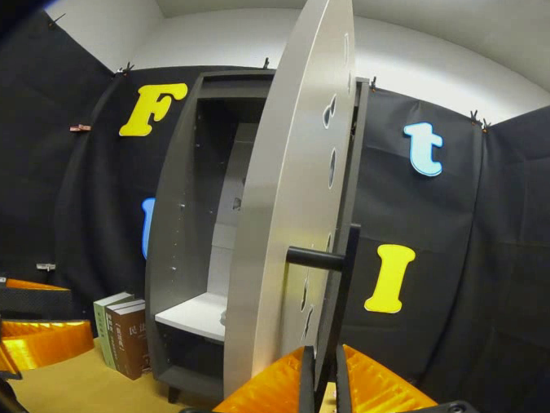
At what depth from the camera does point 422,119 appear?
3.089ft

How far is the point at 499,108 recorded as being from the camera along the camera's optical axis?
3.047 ft

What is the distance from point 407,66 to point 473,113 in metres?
0.422

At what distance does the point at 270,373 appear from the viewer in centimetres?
9.3

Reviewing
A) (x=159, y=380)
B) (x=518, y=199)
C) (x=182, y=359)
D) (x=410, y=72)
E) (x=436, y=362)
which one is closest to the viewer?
(x=159, y=380)

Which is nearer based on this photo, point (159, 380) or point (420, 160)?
point (159, 380)

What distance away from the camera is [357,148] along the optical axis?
1.403 ft

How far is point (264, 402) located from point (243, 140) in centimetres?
71.5

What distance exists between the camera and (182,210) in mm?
553

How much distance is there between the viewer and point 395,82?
1006 millimetres

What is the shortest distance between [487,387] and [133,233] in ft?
4.896

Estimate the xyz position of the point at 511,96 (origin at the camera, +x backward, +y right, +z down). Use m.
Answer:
(-0.930, 1.315, -0.791)

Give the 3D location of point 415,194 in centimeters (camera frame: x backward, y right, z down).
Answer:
(-89.2, 52.7, -6.0)

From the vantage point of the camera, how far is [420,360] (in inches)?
31.81

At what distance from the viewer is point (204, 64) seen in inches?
43.17

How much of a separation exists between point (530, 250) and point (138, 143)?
1.564 m

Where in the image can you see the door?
(292, 188)

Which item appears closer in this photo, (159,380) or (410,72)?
(159,380)
